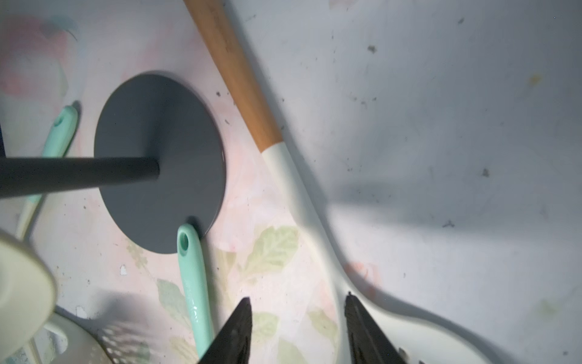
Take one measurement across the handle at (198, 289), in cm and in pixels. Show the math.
True span: about 1.9 cm
Opposite edges: (184, 292), (207, 288)
Span in pixels = sqrt((207 - 184)^2 + (292 - 288)^2) = 23 px
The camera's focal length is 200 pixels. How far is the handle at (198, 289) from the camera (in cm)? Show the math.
Depth = focal length * true span / span in pixels = 200 * 1.9 / 23 = 16.5 cm
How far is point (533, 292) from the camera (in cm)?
11.2
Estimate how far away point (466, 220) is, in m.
0.12
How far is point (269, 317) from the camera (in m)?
0.16
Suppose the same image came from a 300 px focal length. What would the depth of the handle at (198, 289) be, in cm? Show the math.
Depth = focal length * true span / span in pixels = 300 * 1.9 / 23 = 24.8 cm
